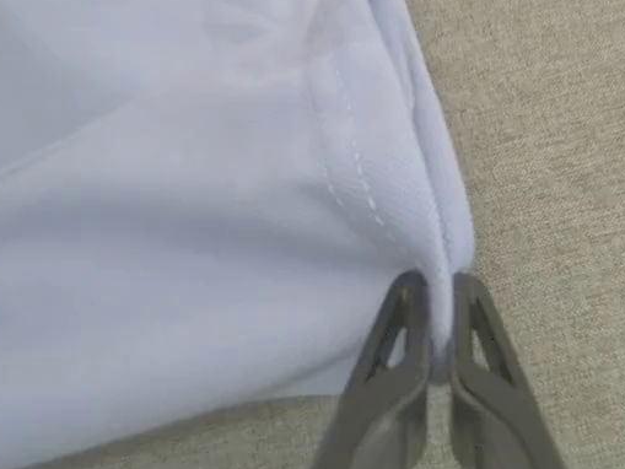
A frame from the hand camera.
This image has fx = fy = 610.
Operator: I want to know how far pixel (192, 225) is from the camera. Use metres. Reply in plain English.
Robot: Pixel (192, 225) appears at a camera distance of 0.169 m.
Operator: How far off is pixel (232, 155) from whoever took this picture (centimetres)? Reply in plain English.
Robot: Along the camera's viewing axis, pixel (232, 155) is 16.5 cm out.
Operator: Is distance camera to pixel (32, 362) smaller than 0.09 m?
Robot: no
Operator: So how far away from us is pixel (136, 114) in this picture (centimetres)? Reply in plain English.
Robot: From the lens, pixel (136, 114) is about 19.3 cm away.
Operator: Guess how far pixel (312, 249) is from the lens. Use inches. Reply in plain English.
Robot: Pixel (312, 249) has a depth from the camera of 6.0 in.
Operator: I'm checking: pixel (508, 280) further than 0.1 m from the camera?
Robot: yes
